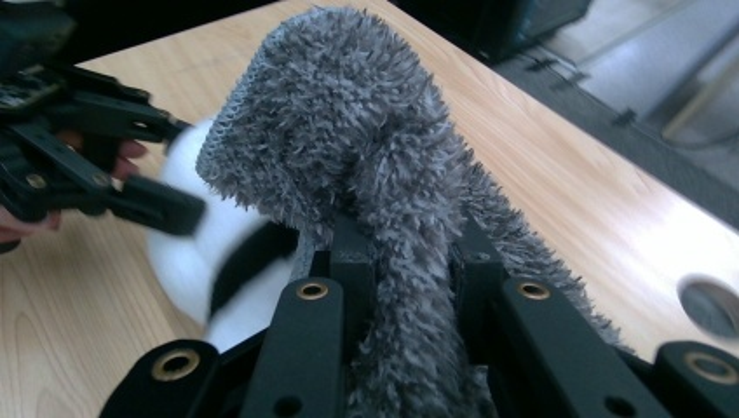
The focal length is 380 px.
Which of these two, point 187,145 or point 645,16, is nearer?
point 187,145

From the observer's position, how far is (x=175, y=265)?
19.7cm

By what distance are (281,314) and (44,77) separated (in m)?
0.220

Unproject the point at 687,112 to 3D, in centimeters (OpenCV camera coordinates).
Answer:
(105.5, -32.3, 123.7)

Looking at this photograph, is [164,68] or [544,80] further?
[544,80]

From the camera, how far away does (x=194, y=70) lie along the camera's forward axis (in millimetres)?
400

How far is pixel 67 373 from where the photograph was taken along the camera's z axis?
22.8 centimetres

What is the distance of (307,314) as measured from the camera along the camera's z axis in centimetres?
6.5

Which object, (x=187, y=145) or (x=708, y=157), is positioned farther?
(x=708, y=157)

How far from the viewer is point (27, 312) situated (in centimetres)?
24.8

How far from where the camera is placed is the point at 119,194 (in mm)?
177

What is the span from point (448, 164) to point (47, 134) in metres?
0.195

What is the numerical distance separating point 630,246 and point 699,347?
286mm

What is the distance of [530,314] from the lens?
0.215 ft

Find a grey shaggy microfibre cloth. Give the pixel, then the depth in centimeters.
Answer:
[366, 175], 8.9 centimeters

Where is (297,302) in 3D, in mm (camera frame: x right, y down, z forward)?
(-13, 17, 69)

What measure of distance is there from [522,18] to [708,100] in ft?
2.139

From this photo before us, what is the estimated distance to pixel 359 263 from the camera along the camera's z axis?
0.077m
